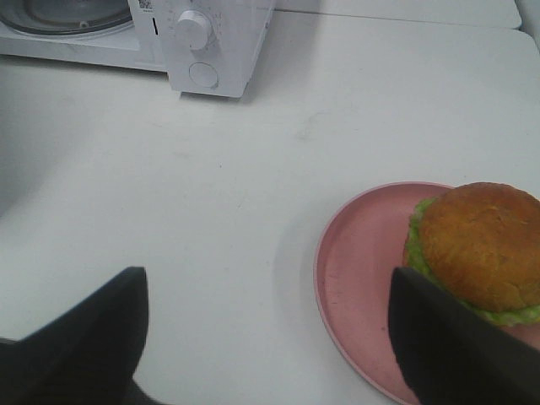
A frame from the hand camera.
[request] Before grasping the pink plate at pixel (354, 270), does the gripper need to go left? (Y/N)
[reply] N
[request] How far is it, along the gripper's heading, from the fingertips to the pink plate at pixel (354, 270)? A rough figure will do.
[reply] 21 cm
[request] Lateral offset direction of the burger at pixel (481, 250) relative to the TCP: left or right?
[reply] right
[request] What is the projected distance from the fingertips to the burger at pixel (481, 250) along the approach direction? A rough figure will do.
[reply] 12 cm
